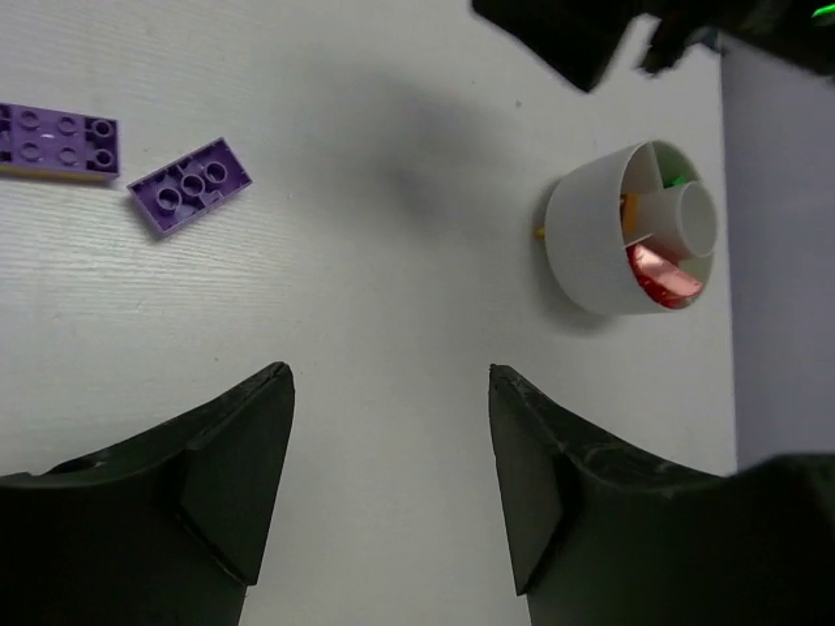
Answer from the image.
<question>If the gripper's lateral error is its position minus the purple lego @ (x=56, y=144)'s, with leftward positive in the camera view, is that error positive or negative?
A: positive B: negative</question>
<answer>B</answer>
<question>If the image were mistakenly rotated a full 360 degrees, which side of centre would the purple lego @ (x=56, y=144) land on, left or right?
A: left B: right</question>
<answer>A</answer>
